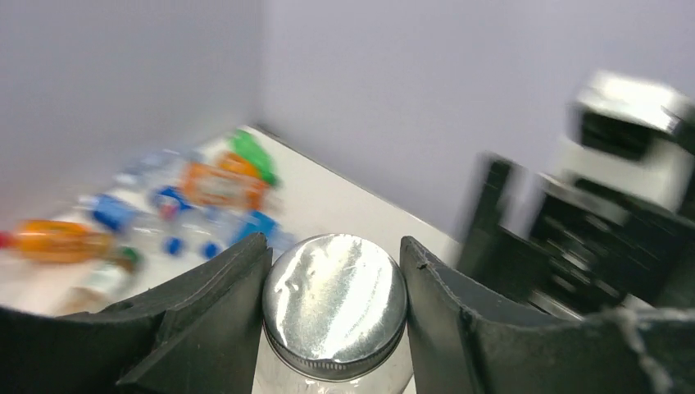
Tell me the distance from the viewpoint to pixel (202, 169).
A: 154.0 cm
B: 73.4 cm
B
Pixel (114, 300) or pixel (142, 99), which one's closer?
A: pixel (114, 300)
B: pixel (142, 99)
A
How far does the camera sit from pixel (428, 119)?
A: 74.9 cm
B: 124.8 cm
A
If I'm looking through this camera, how far away is pixel (110, 268)?
A: 52.7 cm
B: 34.7 cm
A
which is nearer, pixel (340, 268) or pixel (22, 208)
A: pixel (340, 268)
B: pixel (22, 208)
A
